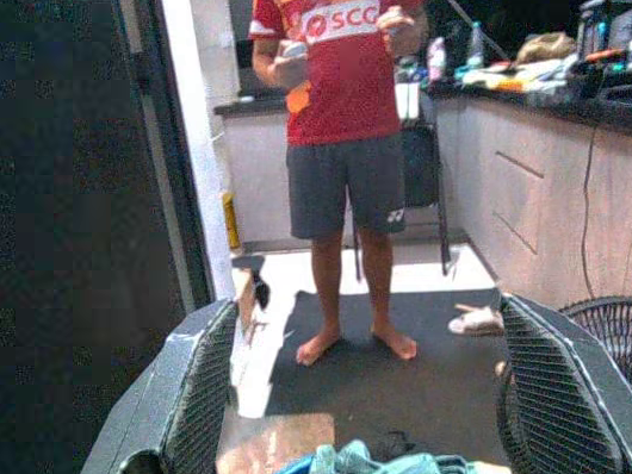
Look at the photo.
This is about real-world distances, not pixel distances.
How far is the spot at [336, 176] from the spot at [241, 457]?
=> 0.81 m.
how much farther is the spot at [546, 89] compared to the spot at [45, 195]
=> 1.12 m.
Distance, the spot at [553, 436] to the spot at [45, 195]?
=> 0.27 m.
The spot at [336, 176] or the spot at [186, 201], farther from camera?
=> The spot at [336, 176].
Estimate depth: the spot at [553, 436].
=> 0.09 m.
